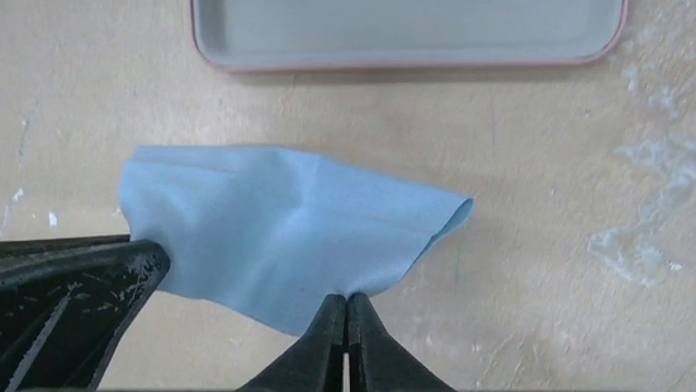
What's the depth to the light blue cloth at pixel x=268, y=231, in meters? about 0.168 meters
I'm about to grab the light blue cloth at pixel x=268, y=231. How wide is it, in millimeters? about 61 millimeters
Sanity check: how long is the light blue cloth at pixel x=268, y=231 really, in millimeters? about 96 millimeters
